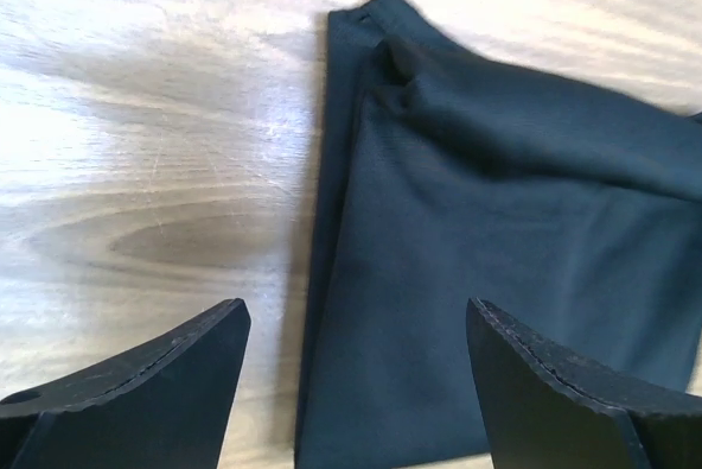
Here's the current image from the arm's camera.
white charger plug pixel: not in the image
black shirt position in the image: (514, 262)
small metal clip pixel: not in the image
